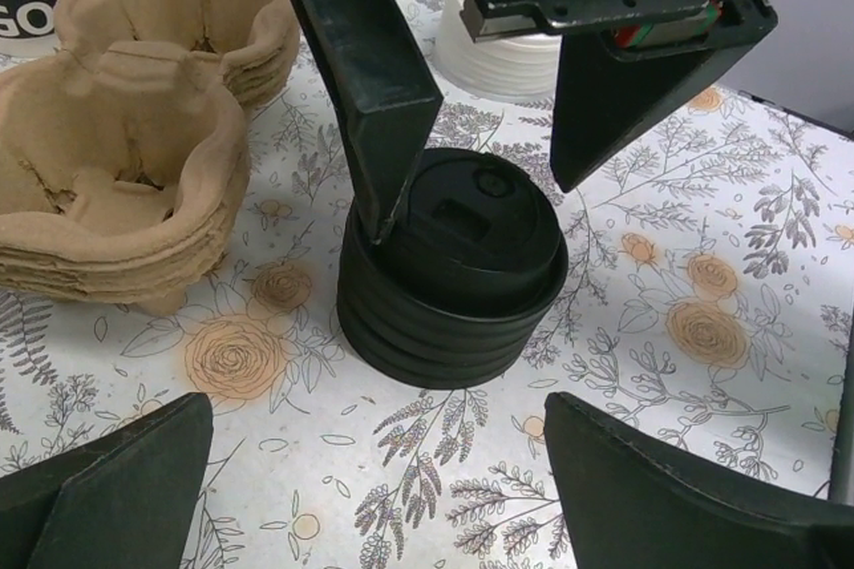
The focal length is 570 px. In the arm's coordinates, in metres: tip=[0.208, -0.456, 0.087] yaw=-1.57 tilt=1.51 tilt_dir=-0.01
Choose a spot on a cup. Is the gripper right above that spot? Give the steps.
Cup: pixel (11, 33)
Where the gripper would land: (356, 498)
Gap right in the picture: about -0.211 m
Gap up in the picture: about 0.258 m
Picture right, in the arm's axes = (cos(yaw), sin(yaw)) = (cos(-1.57), sin(-1.57)) = (0.001, -1.000)
Picture up, in the arm's axes = (-sin(yaw), cos(yaw)) = (1.000, 0.001)
Move = gap right * picture right + gap up * picture up = -0.211 * (0.001, -1.000) + 0.258 * (1.000, 0.001) = (0.258, 0.211) m
Goal = tip + move = (0.208, -0.456) + (0.258, 0.211) = (0.466, -0.245) m
Length of the move = sqrt(0.258^2 + 0.211^2) = 0.333 m
Lined up (within 0.02 m)? 0.333 >= 0.02, so no
